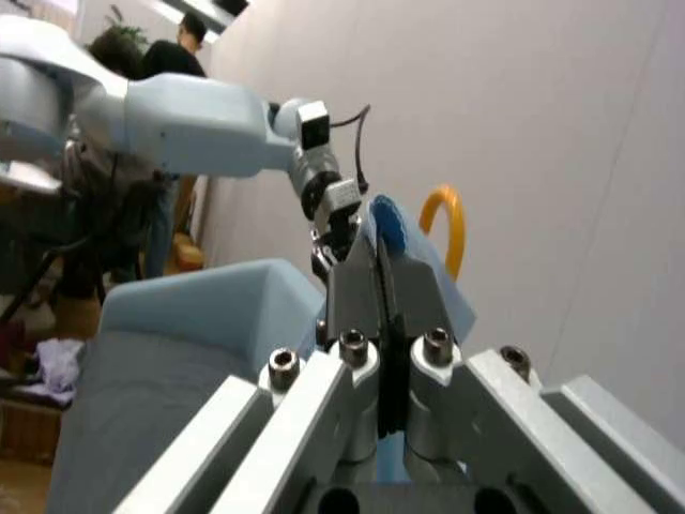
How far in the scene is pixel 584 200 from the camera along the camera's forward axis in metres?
0.583

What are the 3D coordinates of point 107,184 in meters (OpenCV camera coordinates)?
(-1.045, -0.253, 1.558)

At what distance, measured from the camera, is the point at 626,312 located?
51.7 centimetres

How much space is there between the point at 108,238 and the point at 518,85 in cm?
182.0

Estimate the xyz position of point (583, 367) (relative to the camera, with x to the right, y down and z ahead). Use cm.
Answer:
(39.3, 13.0, 55.3)

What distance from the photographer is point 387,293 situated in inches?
4.29

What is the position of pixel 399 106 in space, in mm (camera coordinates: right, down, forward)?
(183, -346, 1048)

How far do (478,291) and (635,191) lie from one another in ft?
0.943

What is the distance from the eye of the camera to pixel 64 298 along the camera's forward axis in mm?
1982

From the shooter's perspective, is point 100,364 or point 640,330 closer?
point 640,330

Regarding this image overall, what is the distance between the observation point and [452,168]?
0.840 metres

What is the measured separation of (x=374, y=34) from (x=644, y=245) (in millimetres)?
970

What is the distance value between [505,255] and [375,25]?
2.736 feet

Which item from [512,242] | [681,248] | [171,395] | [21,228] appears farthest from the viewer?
[21,228]

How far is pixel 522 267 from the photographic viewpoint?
0.657m

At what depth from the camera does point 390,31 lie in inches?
44.76

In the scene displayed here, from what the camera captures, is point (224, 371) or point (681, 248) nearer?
point (681, 248)

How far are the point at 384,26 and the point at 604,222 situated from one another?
2.843ft

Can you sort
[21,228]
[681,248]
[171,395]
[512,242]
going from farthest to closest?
1. [21,228]
2. [171,395]
3. [512,242]
4. [681,248]

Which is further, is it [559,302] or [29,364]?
[29,364]

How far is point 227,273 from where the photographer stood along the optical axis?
1380 mm

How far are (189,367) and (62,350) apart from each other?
1.799 feet

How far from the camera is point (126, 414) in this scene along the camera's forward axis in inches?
37.49
